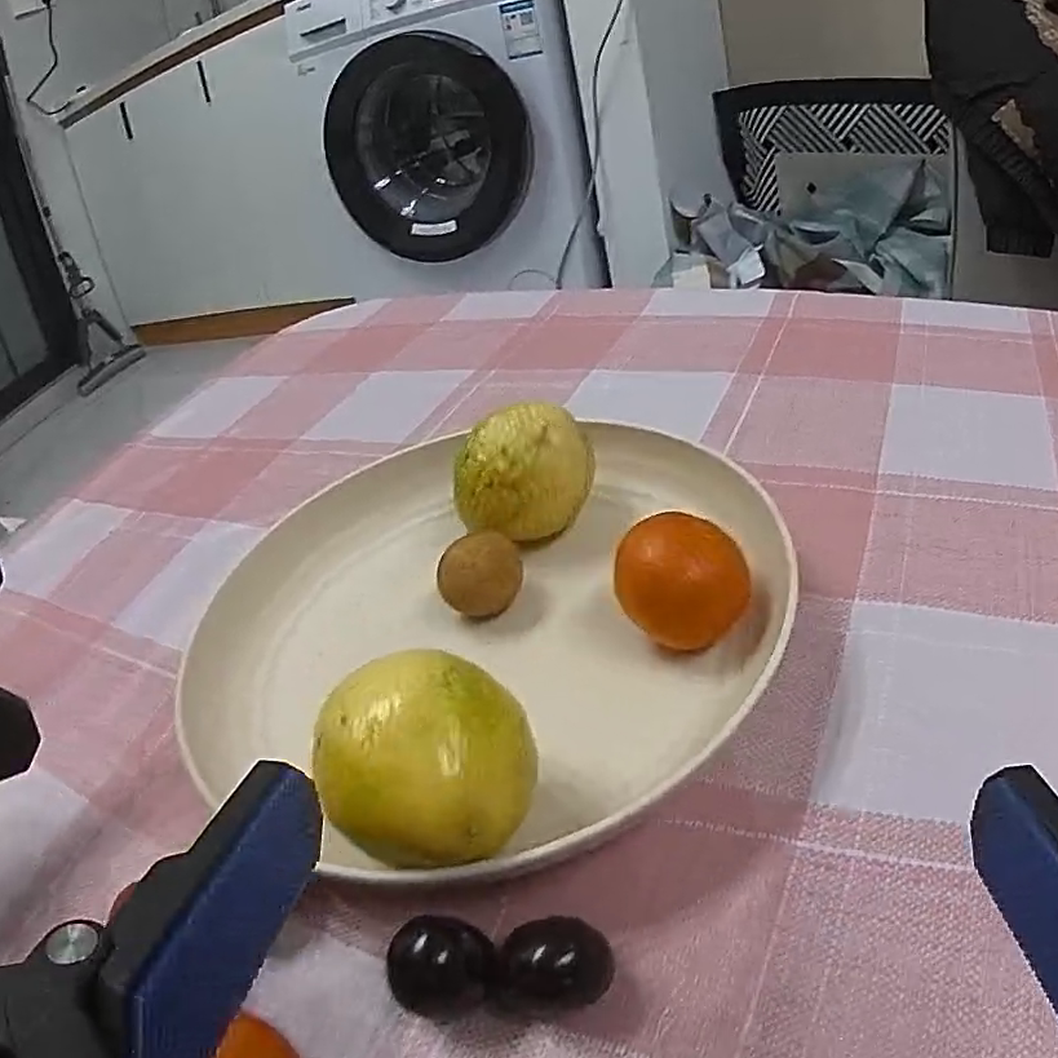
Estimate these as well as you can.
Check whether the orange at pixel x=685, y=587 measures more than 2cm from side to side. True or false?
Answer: True.
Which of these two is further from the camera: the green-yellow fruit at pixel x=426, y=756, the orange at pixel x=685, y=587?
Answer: orange
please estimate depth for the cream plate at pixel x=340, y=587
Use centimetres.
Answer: 28.9
